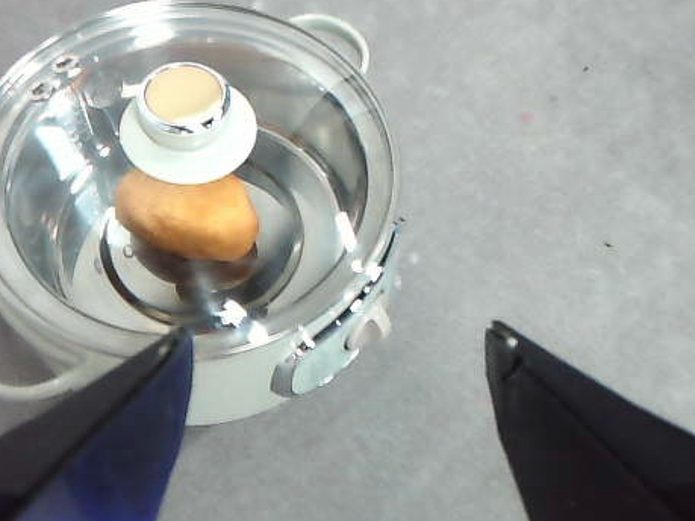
lateral gap from the fingertips to the orange-brown potato near 205,221: left 8.2 cm
the lid near 182,93 approach depth from the jaw tips: 22.9 cm
offset from gripper axis to the lid near 182,93: left 7.9 cm, up 0.5 cm
remaining stroke from fingertips to the orange-brown potato near 205,221: 27.5 cm
